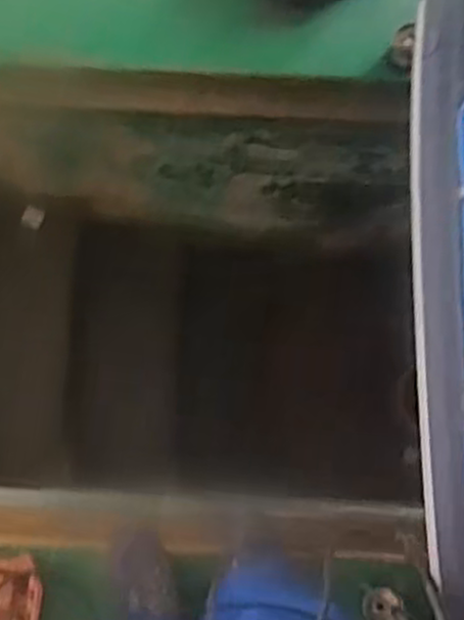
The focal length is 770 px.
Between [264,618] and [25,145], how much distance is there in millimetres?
1455

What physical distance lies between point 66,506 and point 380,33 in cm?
108.1

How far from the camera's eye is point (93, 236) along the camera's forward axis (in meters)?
2.065

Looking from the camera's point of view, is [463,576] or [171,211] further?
[171,211]

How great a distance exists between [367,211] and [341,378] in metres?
0.536

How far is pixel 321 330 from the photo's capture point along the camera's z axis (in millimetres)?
2448

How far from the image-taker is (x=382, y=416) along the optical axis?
7.940ft

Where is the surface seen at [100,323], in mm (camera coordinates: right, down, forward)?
(-371, 39, 2142)

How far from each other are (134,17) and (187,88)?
18.5 cm

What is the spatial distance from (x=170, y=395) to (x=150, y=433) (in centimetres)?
12.5

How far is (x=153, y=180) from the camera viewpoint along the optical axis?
6.244 feet

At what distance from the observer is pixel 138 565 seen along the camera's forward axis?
1331 mm

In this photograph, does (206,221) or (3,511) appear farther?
(206,221)

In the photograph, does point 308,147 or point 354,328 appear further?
point 354,328

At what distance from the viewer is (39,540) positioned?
135.0cm

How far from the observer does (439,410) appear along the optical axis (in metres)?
1.018

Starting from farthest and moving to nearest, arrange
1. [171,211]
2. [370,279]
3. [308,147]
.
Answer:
1. [370,279]
2. [171,211]
3. [308,147]

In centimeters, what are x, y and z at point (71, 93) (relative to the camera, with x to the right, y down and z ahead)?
(-35.9, -48.1, 168.8)

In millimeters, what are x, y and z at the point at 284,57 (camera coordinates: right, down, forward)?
(100, -486, 1496)

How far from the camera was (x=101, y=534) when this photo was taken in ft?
4.522

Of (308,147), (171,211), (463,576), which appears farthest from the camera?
(171,211)

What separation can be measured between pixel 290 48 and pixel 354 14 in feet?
0.429

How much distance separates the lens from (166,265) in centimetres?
216.8
